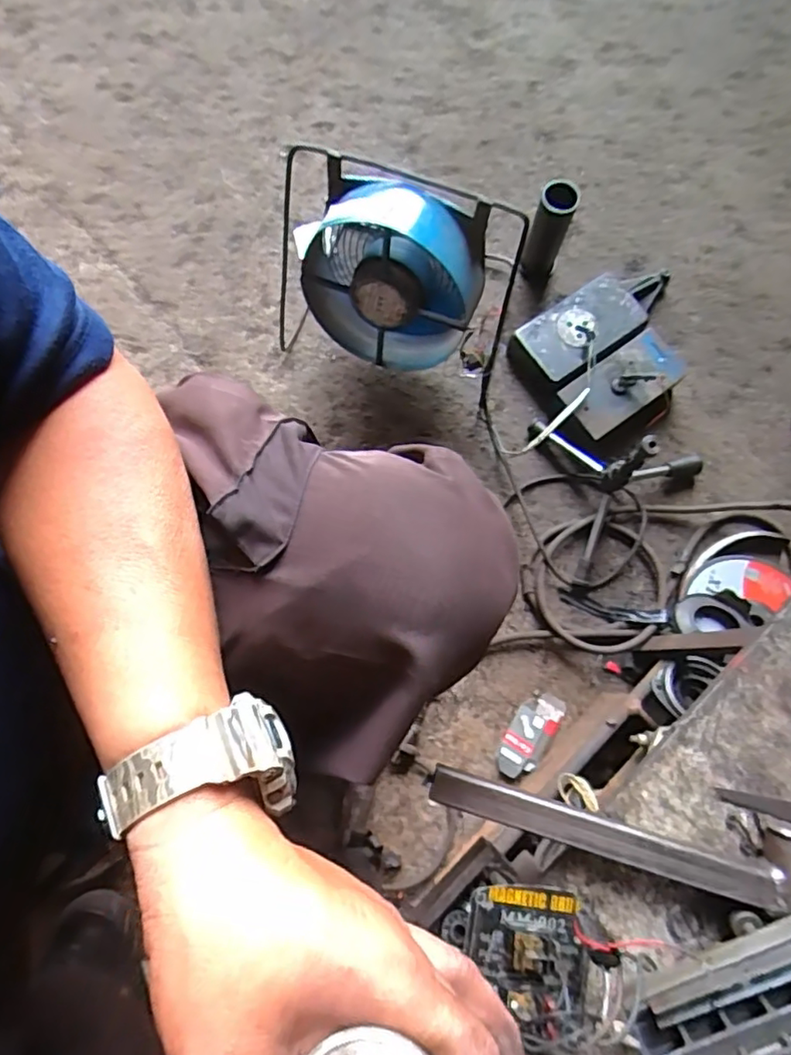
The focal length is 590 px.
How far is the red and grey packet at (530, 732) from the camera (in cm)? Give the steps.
Opposite edges: (551, 695), (504, 778)
Real size: about 11.6 cm
Apparent size = sqrt((551 - 504)^2 + (778 - 695)^2) = 95 px
Depth = focal length * real size / apparent size = 590 * 11.6 / 95 = 72.0 cm
